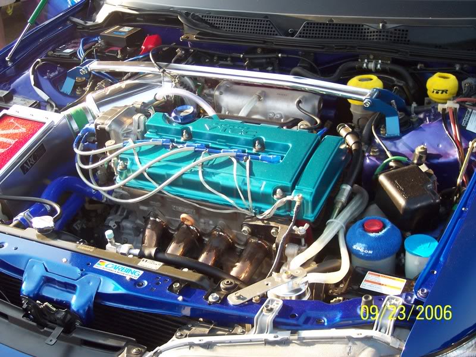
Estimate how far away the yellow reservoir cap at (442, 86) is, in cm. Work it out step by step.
Edge pixels: (426, 87), (458, 87)
Physical span ≈ 7.8 cm
Apparent span = 458 - 426 = 32 px
Focal length ≈ 700 px
Distance from the camera = focal length · physical span / apparent span = 700 · 7.8 / 32 = 170.6 cm
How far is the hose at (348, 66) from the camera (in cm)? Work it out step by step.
Edge pixels: (292, 68), (416, 87)
Physical span ≈ 32.9 cm
Apparent span = √((416 - 292)² + (87 - 68)²) = 125 px
Distance from the camera = focal length · physical span / apparent span = 700 · 32.9 / 125 = 184.2 cm
